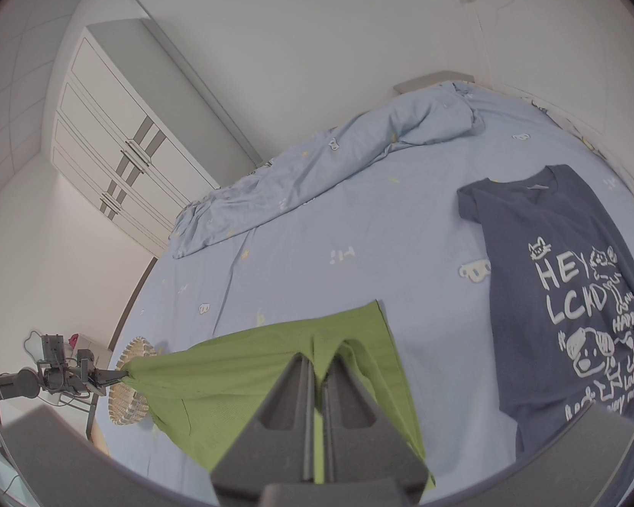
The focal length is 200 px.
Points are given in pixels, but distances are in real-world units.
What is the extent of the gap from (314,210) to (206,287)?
396mm

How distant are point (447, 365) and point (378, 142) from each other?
0.54 metres

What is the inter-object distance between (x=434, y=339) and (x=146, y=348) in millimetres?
670

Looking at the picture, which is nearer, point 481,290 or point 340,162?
point 481,290

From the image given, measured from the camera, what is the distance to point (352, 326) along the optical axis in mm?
271

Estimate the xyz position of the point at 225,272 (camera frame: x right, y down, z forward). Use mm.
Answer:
(-264, 54, 540)

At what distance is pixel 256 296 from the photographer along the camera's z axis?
41.7 centimetres

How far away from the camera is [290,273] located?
0.41m

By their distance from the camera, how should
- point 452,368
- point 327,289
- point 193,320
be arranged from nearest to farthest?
point 452,368 → point 327,289 → point 193,320

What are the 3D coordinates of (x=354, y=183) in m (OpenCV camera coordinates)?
(0.100, -0.183, 0.501)

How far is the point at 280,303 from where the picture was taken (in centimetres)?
37.2

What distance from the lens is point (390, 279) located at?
294 mm

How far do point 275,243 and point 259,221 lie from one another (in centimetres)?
15.6

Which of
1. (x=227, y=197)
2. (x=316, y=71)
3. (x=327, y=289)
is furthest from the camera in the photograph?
(x=316, y=71)

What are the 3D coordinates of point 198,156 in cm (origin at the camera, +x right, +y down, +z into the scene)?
(-73.5, -59.9, 103.1)

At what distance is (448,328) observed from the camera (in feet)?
0.69

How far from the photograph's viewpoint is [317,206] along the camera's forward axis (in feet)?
1.69

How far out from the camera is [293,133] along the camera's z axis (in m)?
1.36

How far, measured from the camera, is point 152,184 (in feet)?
3.80

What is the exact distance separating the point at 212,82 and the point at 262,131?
53.9cm

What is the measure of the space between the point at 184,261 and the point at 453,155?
1041 mm

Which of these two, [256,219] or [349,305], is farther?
[256,219]
